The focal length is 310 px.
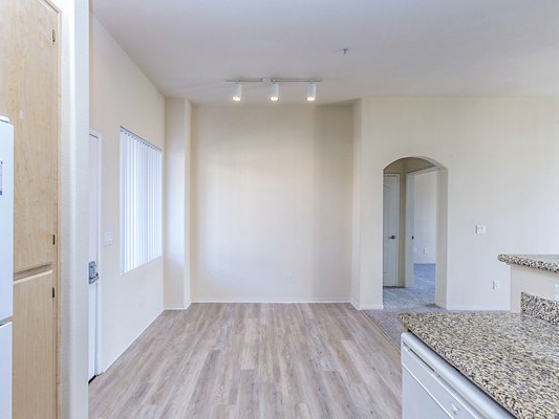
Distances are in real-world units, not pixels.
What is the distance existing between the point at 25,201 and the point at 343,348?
294 cm

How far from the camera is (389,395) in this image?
2362 millimetres

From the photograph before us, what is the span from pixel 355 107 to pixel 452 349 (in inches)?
163

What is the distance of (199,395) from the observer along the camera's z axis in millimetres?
2354

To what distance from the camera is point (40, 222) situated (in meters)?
1.31

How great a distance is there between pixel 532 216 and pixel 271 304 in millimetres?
3929

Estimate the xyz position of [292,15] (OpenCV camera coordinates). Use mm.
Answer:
(98, -1528, 2412)

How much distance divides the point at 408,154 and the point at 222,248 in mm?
3041

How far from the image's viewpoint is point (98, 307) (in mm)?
2548

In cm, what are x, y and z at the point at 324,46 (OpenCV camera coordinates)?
(43, -154, 291)

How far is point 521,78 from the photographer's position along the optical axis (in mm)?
3645

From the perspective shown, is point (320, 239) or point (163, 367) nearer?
point (163, 367)

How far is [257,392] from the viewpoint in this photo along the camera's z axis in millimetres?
2402

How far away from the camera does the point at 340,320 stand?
3.97 metres

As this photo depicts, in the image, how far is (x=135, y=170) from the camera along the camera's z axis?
11.3 ft

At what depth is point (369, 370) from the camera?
2.73 m

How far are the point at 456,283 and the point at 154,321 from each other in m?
4.11

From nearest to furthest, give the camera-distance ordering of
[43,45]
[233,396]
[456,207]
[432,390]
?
[432,390], [43,45], [233,396], [456,207]

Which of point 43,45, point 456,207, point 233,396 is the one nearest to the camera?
point 43,45

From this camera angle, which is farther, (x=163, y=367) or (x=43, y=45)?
(x=163, y=367)

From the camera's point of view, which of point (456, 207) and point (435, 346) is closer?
point (435, 346)

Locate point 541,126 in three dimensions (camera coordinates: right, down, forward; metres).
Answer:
(3.70, -1.18, 4.36)

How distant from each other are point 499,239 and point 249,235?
3.58m
